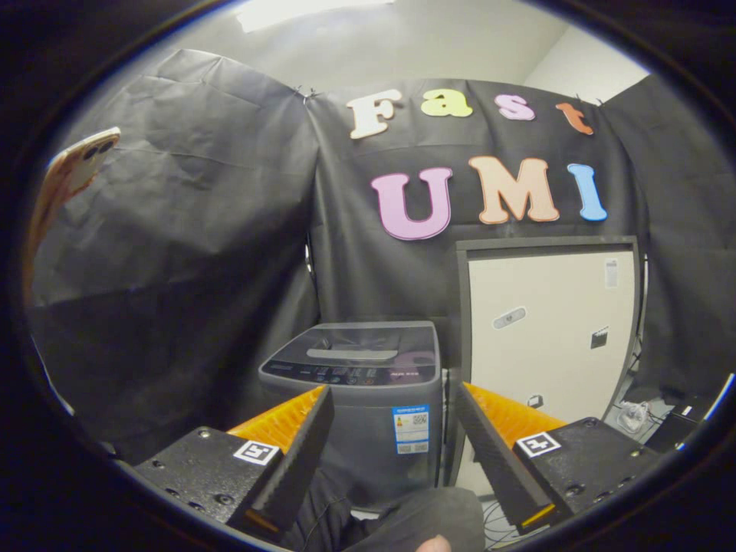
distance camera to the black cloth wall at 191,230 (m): 0.45
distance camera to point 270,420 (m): 0.10
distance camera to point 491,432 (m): 0.08
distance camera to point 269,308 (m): 0.71
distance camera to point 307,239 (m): 0.84
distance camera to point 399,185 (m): 0.75
